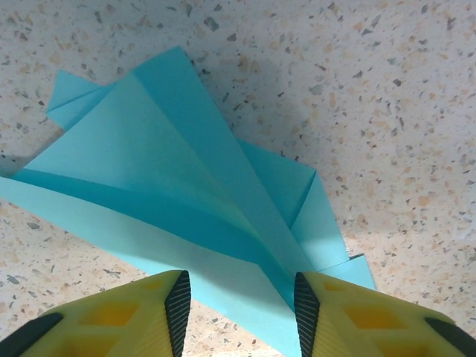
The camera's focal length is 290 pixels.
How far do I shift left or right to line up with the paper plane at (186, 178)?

0.8 inches left

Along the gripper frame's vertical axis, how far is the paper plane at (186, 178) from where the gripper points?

1.0 inches up

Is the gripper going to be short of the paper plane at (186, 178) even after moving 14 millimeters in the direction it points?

yes

